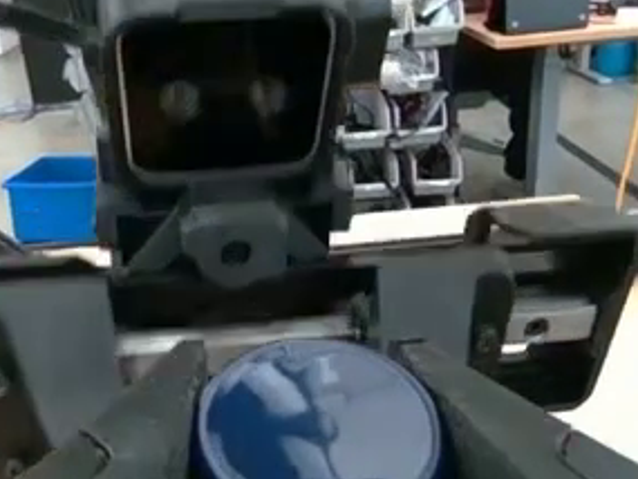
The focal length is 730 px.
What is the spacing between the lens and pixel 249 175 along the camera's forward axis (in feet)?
0.537

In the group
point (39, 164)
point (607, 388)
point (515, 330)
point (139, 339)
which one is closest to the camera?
point (139, 339)

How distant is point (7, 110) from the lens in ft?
13.708

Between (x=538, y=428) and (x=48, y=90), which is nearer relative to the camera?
(x=538, y=428)

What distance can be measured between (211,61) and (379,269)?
55 millimetres

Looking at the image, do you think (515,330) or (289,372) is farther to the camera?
(515,330)

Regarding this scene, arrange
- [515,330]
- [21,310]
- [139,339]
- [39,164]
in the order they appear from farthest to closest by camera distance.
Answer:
[39,164]
[515,330]
[139,339]
[21,310]

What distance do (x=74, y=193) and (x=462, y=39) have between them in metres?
1.336

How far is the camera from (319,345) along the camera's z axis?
0.091 metres

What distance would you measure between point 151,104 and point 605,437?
1.360 ft

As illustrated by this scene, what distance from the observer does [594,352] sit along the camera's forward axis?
0.185m

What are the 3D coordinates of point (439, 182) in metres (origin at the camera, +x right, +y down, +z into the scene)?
(0.380, -0.184, 2.408)

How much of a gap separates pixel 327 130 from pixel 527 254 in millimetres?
53

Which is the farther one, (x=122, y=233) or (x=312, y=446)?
(x=122, y=233)

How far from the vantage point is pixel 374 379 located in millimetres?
88

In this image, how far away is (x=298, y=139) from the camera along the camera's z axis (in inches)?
6.42

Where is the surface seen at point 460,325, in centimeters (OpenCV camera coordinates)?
(2.8, 1.8, 15.2)

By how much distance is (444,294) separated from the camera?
0.151 metres

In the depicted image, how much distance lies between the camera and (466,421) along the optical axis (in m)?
0.079

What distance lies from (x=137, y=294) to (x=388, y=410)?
8.5cm

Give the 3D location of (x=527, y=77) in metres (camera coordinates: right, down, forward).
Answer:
(0.675, -0.535, 2.493)

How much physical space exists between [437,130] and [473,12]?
1.222ft

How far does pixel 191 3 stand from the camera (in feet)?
0.443
